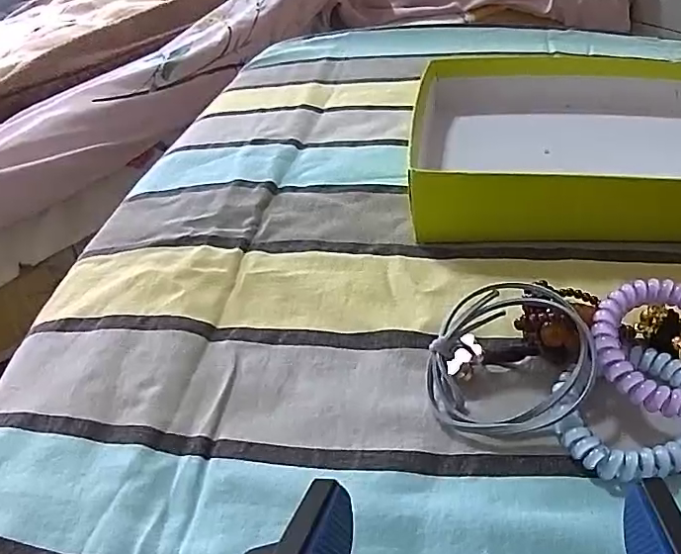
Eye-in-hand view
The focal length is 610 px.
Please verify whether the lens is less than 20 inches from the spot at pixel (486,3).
no

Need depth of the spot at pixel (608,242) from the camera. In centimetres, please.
24.1 centimetres

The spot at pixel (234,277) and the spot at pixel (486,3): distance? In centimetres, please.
95.0 centimetres

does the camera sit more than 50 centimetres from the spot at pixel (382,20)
yes

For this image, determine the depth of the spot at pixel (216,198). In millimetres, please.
307 millimetres

